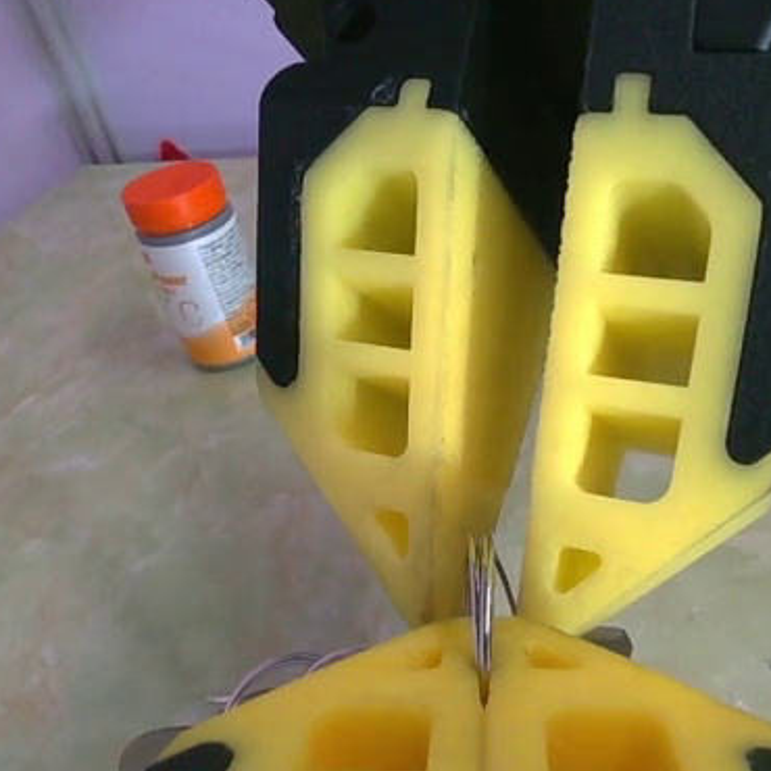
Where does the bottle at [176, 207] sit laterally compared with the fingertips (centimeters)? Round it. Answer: The left-right offset of the bottle at [176, 207] with respect to the end effector is 16cm left.
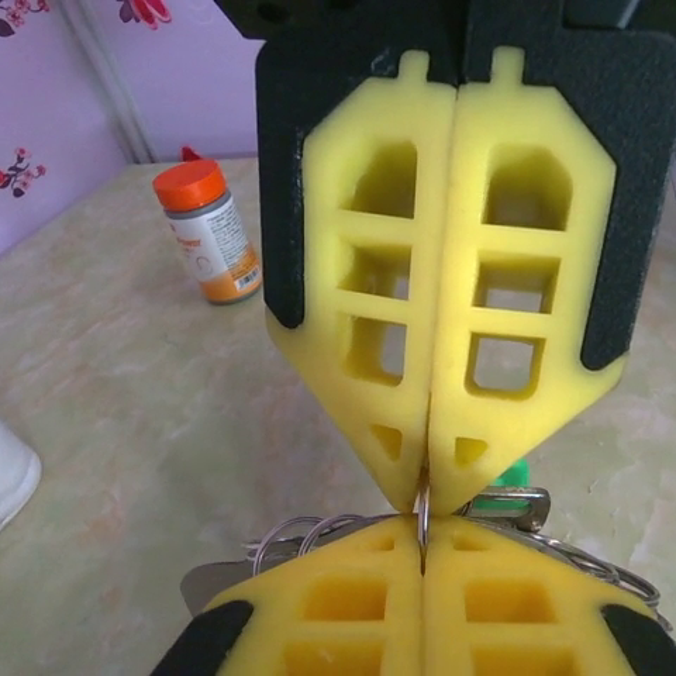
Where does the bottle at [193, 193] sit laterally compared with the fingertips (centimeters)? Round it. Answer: The left-right offset of the bottle at [193, 193] with respect to the end effector is 17cm left.
